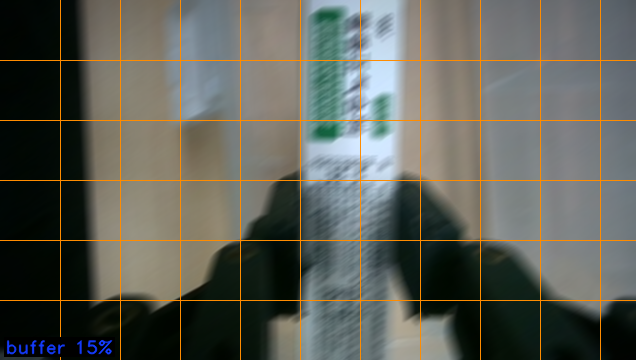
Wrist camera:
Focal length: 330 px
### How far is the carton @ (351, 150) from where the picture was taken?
0.095 m.

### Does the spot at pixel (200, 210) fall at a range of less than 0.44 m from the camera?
Yep.

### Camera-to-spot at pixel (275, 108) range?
0.247 m.

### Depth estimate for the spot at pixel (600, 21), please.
0.261 m.

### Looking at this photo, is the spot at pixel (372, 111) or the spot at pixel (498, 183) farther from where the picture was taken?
The spot at pixel (498, 183).

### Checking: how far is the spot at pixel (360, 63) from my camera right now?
0.094 m.

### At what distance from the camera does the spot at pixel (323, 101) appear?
0.094 m.

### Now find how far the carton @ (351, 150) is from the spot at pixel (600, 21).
0.299 m.

